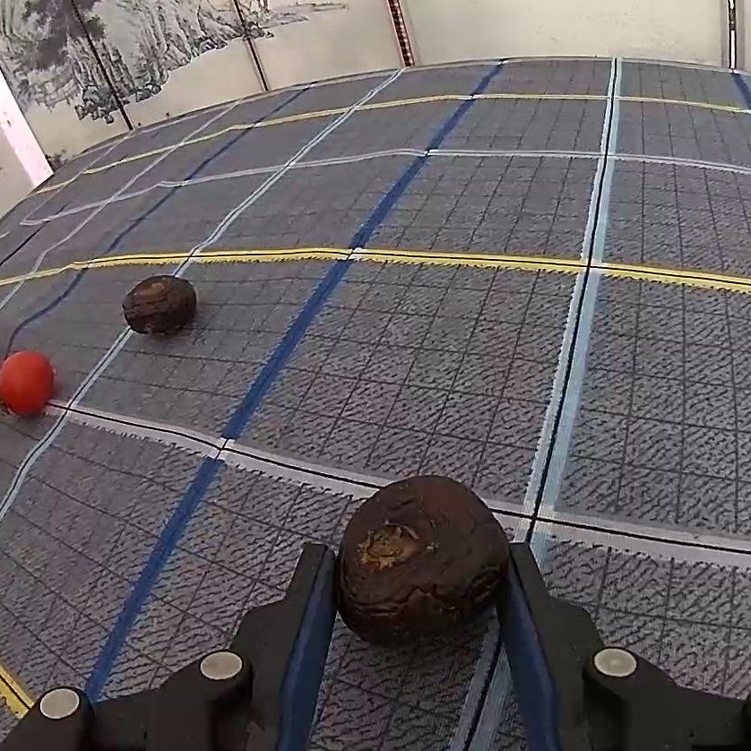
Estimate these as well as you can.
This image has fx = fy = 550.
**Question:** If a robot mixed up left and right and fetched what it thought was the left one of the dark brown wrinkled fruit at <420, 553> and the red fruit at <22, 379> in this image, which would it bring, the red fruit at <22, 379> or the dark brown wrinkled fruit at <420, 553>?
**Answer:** The dark brown wrinkled fruit

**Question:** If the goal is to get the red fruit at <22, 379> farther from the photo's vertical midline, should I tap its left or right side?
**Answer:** Right

